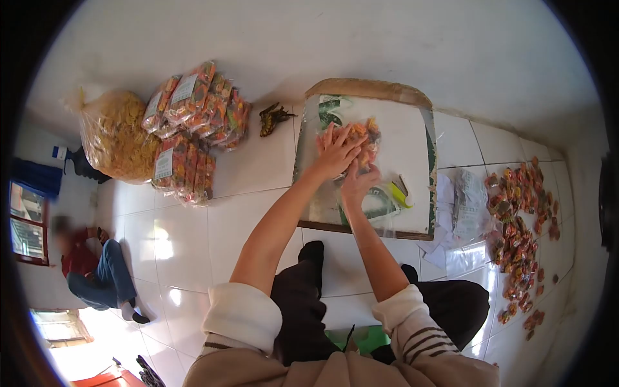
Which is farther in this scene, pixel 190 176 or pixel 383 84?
pixel 190 176

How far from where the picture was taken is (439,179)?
60.4 cm

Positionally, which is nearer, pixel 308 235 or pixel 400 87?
pixel 400 87

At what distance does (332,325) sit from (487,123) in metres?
1.083

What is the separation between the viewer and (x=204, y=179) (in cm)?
68.9

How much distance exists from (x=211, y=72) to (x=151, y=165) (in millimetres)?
503

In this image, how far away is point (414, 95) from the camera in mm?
450

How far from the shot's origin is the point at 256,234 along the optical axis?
0.899 ft

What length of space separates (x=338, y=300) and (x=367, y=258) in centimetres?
34.1

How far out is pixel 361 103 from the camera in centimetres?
52.1

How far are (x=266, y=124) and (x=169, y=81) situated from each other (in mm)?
446

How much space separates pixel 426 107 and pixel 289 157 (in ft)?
1.681

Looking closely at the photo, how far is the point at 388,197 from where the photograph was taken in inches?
18.87

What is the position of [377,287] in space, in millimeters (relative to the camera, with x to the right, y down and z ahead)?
(116, 156, 317)

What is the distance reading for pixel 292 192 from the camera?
342mm

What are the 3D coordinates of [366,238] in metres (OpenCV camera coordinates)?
(0.101, 0.070, 0.355)

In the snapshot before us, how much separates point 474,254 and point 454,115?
59.0 cm

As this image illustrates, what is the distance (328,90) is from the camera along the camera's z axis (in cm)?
51.6

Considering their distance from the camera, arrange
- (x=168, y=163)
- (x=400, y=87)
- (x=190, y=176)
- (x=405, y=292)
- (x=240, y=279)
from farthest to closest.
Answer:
(x=190, y=176) > (x=168, y=163) > (x=400, y=87) > (x=405, y=292) > (x=240, y=279)

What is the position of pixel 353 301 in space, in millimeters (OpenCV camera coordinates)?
(138, 335, 587)

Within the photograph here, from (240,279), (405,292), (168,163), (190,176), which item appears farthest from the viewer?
(190,176)

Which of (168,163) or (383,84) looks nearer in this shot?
(383,84)

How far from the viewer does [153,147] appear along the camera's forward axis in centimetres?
62.1
